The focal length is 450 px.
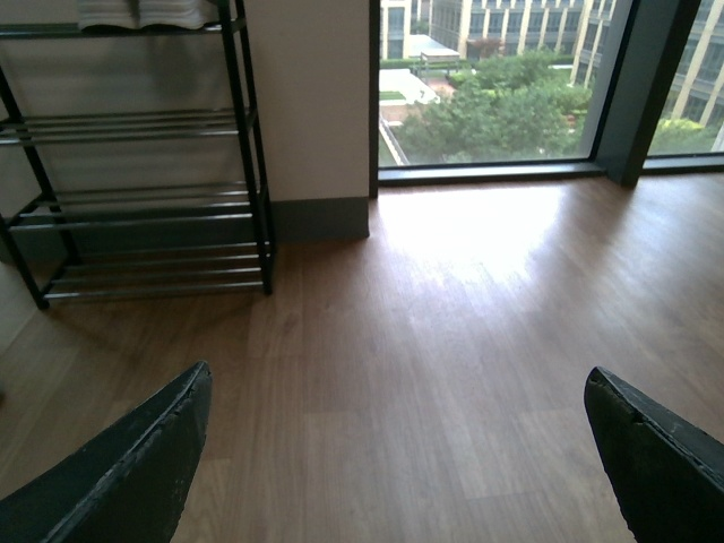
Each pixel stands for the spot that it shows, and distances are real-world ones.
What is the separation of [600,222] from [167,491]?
4.603 ft

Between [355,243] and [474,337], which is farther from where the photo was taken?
[355,243]

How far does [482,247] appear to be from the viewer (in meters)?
1.150

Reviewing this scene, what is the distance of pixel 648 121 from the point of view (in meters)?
1.351

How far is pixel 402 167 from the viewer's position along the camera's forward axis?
4.938 ft

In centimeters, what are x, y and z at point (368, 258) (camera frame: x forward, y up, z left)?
(111.0, 4.5, -1.4)

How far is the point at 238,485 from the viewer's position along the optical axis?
61.5cm

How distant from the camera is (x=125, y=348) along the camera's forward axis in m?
0.844

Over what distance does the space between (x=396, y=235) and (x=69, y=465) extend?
1154 mm

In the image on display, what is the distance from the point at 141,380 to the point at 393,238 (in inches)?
26.89

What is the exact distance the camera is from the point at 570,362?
2.661 feet

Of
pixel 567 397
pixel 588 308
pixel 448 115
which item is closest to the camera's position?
pixel 567 397

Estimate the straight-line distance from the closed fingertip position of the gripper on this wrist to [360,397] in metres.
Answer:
0.666

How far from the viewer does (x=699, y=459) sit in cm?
7.0

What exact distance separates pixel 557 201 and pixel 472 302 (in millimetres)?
633

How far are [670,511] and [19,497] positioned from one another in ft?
0.327

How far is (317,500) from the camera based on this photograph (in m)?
0.599

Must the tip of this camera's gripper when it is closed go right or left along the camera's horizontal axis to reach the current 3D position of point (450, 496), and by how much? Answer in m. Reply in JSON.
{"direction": "right", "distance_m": 0.111}

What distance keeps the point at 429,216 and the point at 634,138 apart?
2.286ft

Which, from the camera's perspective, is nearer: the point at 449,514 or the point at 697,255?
the point at 449,514

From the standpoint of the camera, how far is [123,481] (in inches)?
2.66

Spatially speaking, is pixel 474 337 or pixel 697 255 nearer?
pixel 474 337

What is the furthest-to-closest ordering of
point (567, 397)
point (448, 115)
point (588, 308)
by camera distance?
point (448, 115)
point (588, 308)
point (567, 397)

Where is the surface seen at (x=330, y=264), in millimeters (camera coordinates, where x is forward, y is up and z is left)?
(1088, 31, 76)

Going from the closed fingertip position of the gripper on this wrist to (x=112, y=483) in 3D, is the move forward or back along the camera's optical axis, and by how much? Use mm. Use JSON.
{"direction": "back", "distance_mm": 35}

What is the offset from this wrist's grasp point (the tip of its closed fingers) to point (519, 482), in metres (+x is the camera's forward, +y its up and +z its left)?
(0.519, -0.262, -0.210)

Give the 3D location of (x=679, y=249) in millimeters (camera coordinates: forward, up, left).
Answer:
(1144, 71, -813)
